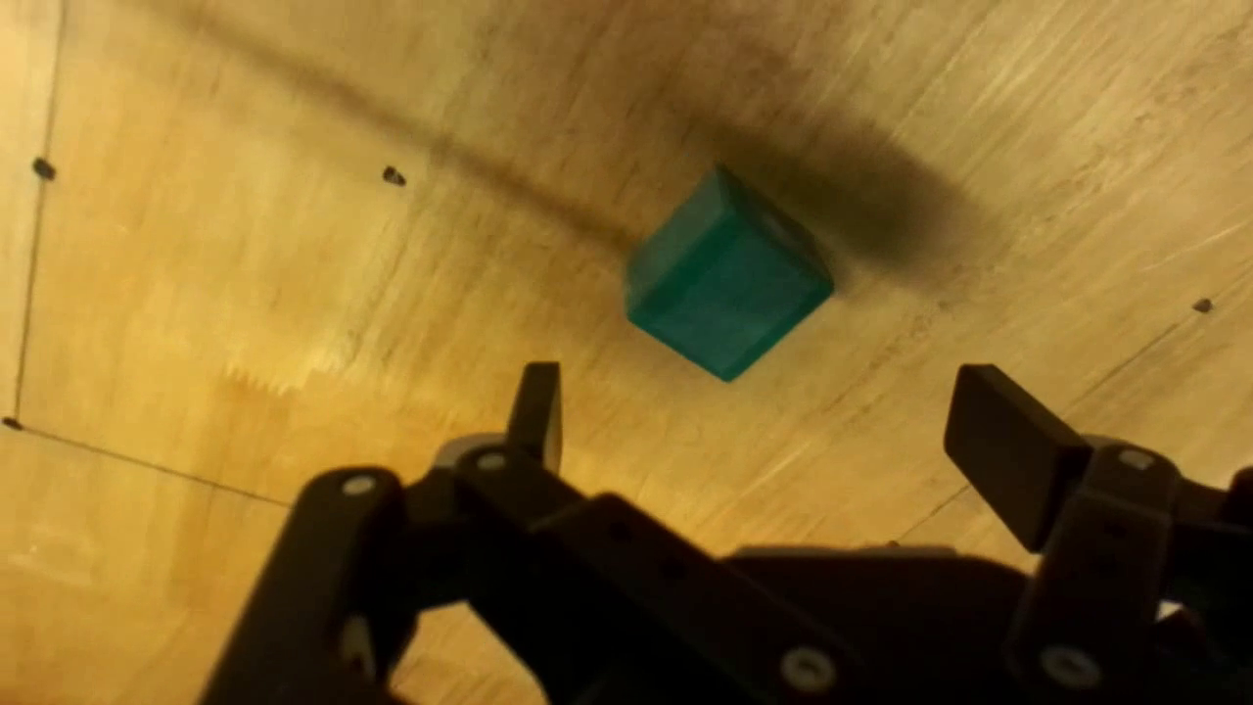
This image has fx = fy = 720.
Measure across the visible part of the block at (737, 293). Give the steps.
Actual size ≈ 4.3 cm
Edges: (662, 224), (783, 336)
Size in the image = sqrt((783 - 662)^2 + (336 - 224)^2) = 165 px
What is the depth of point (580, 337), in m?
0.215
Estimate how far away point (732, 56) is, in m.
0.167
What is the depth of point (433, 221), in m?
0.194
